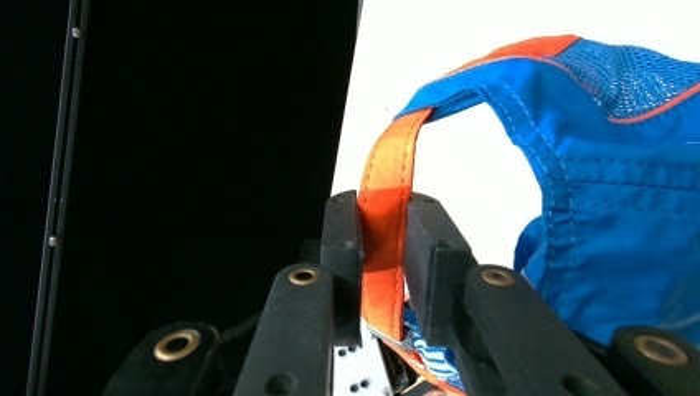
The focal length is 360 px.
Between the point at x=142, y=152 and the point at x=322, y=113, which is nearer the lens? The point at x=142, y=152 sits closer.
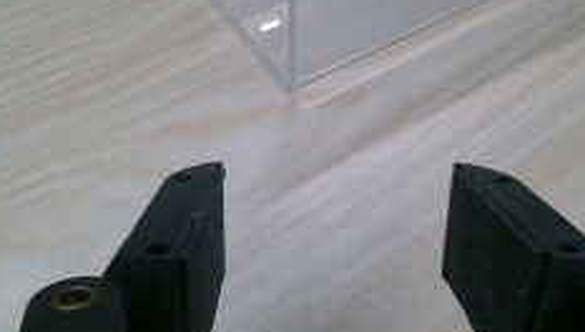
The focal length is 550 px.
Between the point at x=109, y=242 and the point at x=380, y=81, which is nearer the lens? The point at x=109, y=242 sits closer.
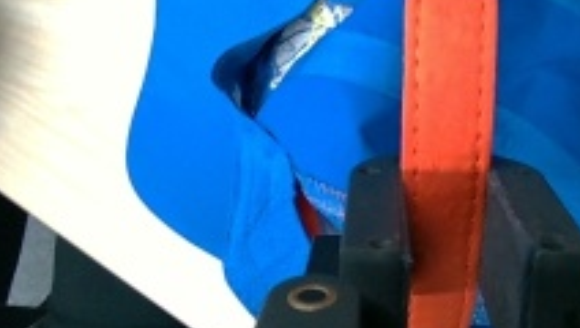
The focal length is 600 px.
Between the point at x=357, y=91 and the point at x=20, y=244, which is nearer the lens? The point at x=357, y=91 sits closer.
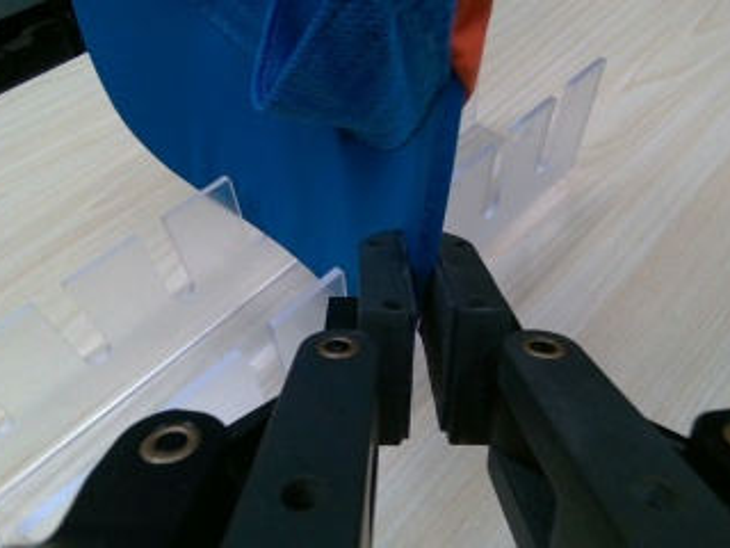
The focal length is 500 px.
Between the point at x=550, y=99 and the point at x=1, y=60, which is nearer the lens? The point at x=550, y=99 sits closer.
